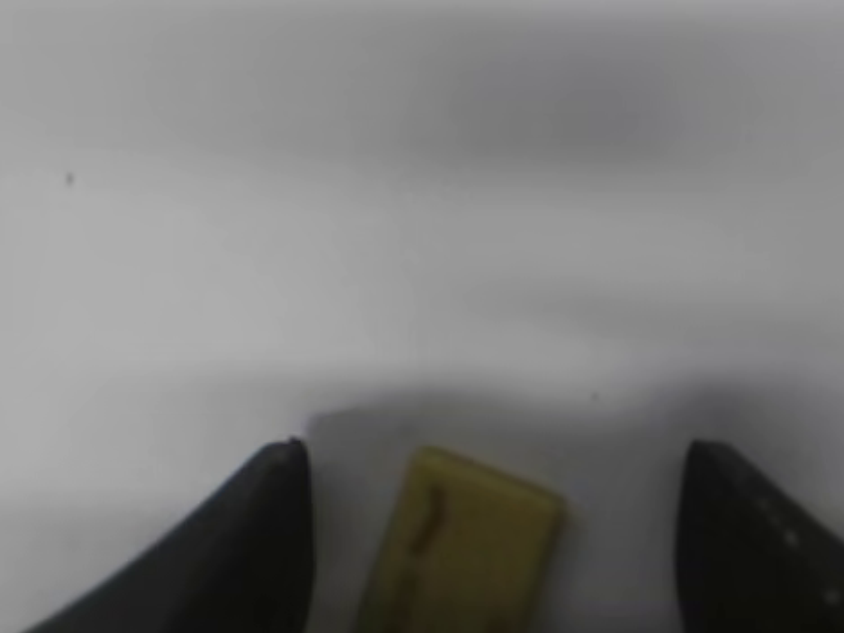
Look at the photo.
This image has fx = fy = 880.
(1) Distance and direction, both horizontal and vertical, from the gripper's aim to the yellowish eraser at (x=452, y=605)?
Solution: left by 0.5 cm, down by 1.1 cm
